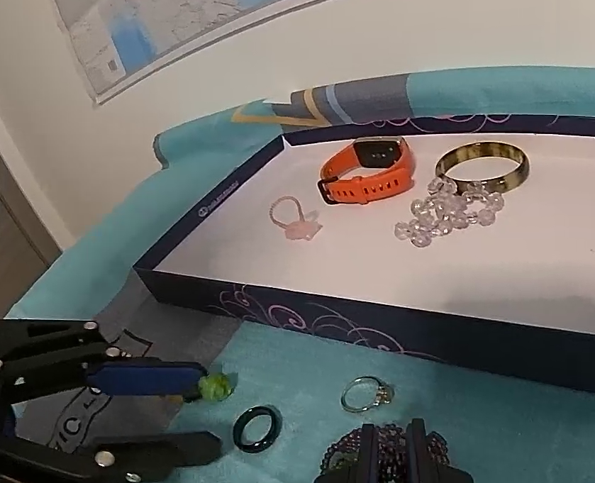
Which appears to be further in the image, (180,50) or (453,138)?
(180,50)

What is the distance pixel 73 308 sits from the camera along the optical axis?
371mm

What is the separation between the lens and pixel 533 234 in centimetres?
19.9

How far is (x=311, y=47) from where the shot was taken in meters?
0.428

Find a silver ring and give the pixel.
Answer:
[364, 393]

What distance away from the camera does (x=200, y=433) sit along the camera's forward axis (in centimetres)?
16.0

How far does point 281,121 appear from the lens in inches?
19.21

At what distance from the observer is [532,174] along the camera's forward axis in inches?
9.52

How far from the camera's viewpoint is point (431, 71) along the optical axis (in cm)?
36.0

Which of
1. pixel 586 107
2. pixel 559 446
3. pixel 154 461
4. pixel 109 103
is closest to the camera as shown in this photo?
pixel 559 446

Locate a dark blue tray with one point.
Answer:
(457,335)

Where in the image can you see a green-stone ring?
(216,387)

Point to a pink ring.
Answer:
(295, 218)

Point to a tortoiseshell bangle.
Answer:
(481, 166)

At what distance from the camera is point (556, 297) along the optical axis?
16.2 centimetres

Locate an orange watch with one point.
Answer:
(372, 171)

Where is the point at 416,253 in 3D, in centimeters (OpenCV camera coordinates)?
(6.2, 0.6, 22.3)

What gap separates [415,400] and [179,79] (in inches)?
22.08

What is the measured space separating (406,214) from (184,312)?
0.501ft

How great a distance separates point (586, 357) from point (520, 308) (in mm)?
54

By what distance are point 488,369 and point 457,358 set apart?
0.041 feet

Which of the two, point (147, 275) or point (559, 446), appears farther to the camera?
point (147, 275)

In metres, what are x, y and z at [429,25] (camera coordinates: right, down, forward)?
(0.103, -0.196, 0.340)
